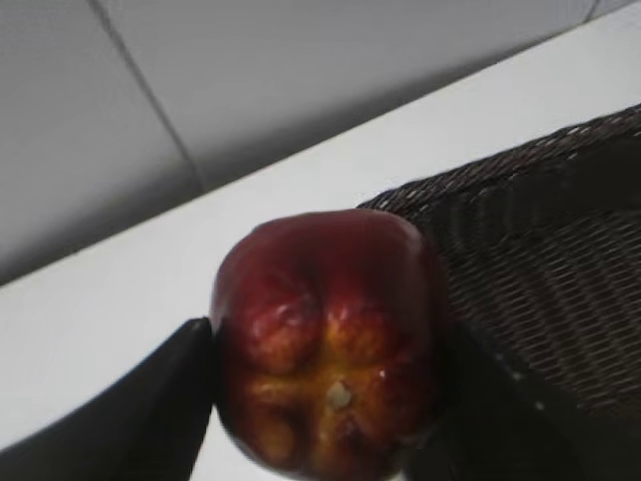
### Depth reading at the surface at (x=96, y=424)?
0.075 m.

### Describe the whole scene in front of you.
A shiny dark red, apple-like fruit is held between the dark fingers of your gripper, above a white surface. To the right is a dark, woven-looking basket. A plain grey area fills the upper left.

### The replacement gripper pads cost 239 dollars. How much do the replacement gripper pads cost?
The replacement gripper pads cost 239 dollars.

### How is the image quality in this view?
Somewhat soft and blurry.

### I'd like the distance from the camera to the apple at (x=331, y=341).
0.098 m.

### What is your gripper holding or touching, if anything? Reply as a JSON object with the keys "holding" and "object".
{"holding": true, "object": "shiny dark red apple-like fruit"}

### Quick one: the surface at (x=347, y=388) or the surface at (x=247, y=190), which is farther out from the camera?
The surface at (x=247, y=190).

